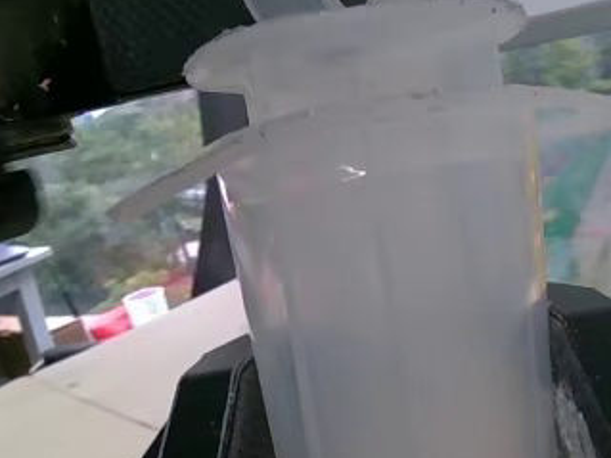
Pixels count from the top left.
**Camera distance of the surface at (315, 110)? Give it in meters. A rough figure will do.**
Somewhere near 0.07 m.

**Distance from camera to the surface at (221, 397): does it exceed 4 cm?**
Yes

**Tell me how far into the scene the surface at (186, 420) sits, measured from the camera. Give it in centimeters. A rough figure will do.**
It's about 7 cm away.

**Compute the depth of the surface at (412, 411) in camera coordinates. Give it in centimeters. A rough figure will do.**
Depth: 7 cm.

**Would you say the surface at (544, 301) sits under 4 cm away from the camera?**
No

